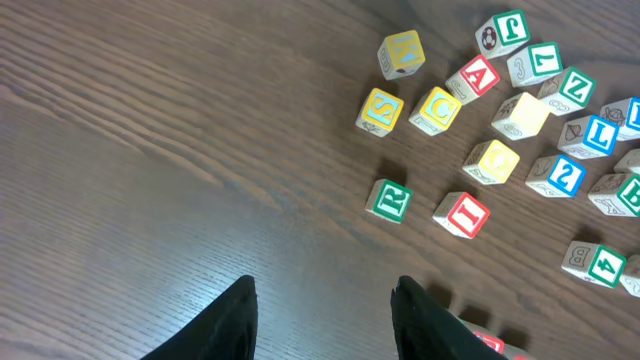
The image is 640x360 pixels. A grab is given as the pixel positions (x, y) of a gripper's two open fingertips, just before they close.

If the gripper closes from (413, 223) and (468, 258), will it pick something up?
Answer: No

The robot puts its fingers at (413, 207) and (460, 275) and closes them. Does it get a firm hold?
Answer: No

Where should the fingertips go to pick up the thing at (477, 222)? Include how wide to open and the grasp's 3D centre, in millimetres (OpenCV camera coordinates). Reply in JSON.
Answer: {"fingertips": [[432, 180], [480, 245]], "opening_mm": 77, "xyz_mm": [125, 31, 304]}

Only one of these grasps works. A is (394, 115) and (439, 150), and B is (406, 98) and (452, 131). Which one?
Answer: B

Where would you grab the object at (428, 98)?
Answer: [[407, 98], [451, 130]]

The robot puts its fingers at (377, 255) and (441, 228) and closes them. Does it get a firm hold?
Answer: No

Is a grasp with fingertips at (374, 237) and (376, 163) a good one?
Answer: Yes

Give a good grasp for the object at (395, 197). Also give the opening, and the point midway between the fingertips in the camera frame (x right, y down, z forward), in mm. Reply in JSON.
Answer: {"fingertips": [[359, 189], [409, 212]], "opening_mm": 51, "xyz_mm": [57, 19, 299]}

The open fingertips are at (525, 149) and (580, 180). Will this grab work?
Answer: Yes

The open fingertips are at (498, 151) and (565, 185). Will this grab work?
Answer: No

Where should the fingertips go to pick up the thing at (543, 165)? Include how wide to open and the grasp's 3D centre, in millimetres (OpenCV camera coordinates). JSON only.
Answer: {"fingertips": [[522, 153], [572, 199]], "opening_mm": 67, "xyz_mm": [218, -3, 313]}

